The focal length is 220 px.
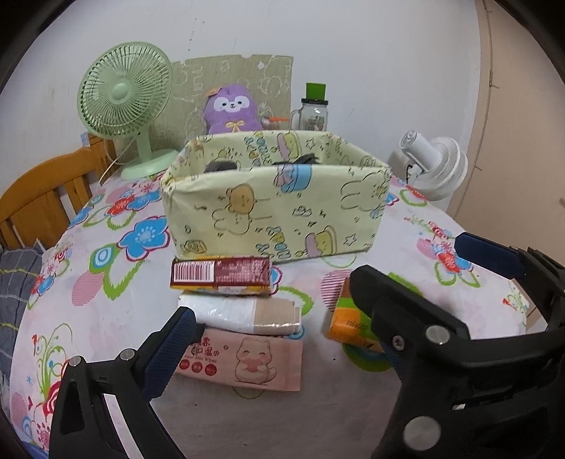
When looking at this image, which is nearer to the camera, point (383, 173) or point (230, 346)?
point (230, 346)

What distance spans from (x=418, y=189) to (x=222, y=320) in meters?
0.810

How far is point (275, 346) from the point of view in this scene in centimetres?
14.0

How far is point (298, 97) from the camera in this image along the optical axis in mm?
553

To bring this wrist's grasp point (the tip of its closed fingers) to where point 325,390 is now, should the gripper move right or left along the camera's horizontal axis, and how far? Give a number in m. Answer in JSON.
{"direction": "right", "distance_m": 0.028}

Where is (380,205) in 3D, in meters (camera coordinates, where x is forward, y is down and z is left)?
(0.189, -0.039, -0.090)

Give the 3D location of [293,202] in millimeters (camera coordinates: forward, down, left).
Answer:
(166, -34, -7)

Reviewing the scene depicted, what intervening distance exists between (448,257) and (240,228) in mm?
259

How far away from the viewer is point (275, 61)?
459 millimetres

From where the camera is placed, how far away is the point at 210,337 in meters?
0.142

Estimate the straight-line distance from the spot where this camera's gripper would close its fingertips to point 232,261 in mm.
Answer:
45

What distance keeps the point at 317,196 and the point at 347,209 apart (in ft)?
0.108

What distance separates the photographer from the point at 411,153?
0.621 m

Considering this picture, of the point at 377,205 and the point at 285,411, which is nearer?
the point at 285,411

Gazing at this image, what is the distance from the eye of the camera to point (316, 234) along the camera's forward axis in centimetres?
19.3

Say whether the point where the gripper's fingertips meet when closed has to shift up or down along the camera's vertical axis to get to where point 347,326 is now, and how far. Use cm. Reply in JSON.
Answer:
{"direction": "down", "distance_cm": 1.9}

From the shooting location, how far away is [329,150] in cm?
27.1

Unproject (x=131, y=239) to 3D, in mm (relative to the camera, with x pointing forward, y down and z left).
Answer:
(234, -10, 201)

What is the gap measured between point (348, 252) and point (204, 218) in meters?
0.151

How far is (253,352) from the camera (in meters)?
0.135

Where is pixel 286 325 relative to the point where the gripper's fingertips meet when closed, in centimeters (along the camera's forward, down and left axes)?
(1.9, 2.2, -0.2)

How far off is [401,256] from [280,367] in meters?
0.183

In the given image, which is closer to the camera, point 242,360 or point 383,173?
point 242,360

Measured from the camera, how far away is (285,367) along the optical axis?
0.422ft

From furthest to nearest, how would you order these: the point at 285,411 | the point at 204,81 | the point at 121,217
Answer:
the point at 204,81
the point at 121,217
the point at 285,411

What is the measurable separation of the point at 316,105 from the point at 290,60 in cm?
20.4

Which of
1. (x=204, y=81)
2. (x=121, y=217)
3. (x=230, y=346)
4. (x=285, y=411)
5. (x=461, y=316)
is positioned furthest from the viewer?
(x=204, y=81)
